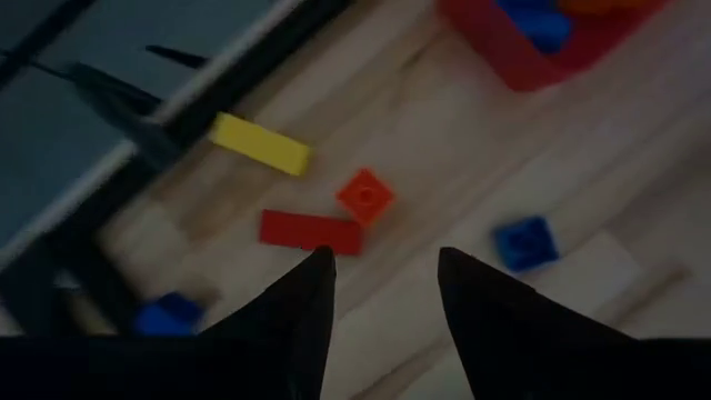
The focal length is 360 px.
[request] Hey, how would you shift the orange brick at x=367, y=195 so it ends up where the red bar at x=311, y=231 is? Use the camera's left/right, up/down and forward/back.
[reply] left 4.0 cm / down 2.6 cm / forward 0.7 cm
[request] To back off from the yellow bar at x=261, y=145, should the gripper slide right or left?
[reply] right
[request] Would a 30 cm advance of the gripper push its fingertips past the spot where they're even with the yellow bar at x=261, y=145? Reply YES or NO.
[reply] YES
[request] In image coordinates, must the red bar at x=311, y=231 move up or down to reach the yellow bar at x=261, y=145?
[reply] up
